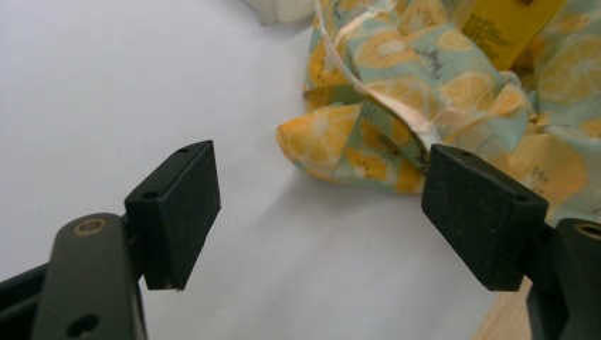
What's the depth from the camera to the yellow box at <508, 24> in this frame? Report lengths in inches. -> about 7.3 inches
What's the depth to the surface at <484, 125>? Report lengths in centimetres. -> about 12.5 centimetres
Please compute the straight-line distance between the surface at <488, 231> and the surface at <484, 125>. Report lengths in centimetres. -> about 6.3 centimetres
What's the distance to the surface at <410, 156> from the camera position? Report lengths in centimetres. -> about 18.7 centimetres
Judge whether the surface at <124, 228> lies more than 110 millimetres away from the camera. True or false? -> false
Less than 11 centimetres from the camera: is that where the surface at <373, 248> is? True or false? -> false
